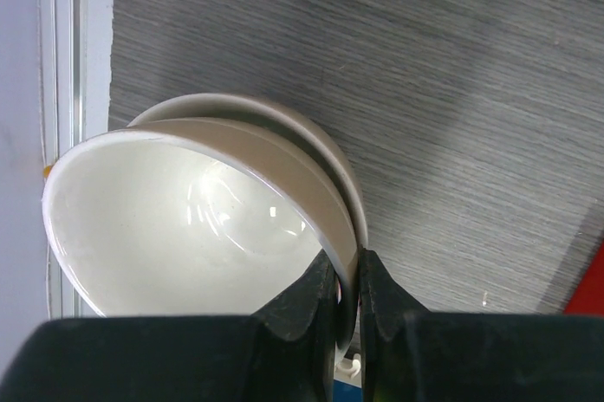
Measure the gap from the fingertips to the bowl at (x=195, y=211). Answer in inches.
2.9 inches
